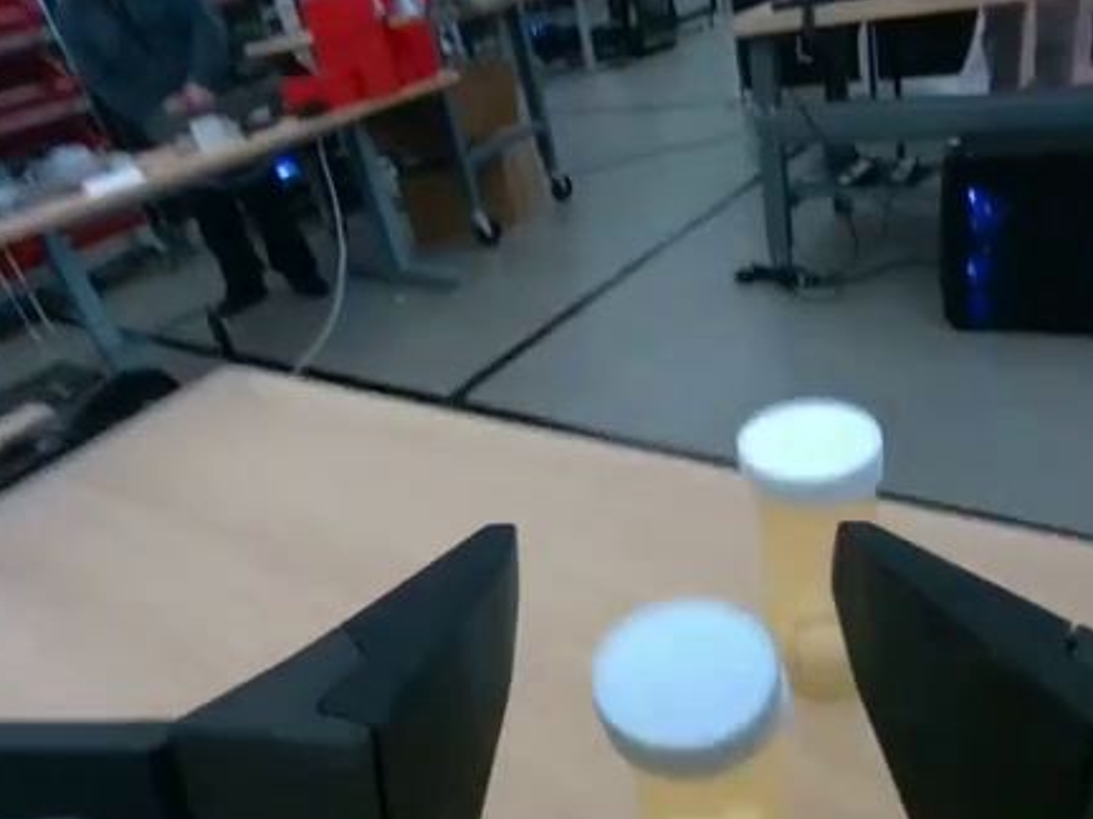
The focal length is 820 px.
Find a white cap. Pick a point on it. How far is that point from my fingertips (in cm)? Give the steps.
Where the fingertips would meet: at (675, 552), depth: about 10.9 cm
White cap: at (684, 666), depth: about 11.8 cm
Ahead = object depth - fingertip depth = 11.8 - 10.9 = 0.9 cm
Right of the fingertips: about 0.2 cm
Down from the fingertips: about 1.8 cm
Straight-line distance = sqrt(ahead^2 + right^2 + down^2) = sqrt(0.9^2 + 0.2^2 + 1.8^2) = 2.0 cm
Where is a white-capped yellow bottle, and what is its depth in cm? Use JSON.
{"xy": [808, 443], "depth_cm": 15.3}
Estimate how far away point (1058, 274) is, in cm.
208.2
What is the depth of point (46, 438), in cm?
69.0
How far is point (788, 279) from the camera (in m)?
2.722
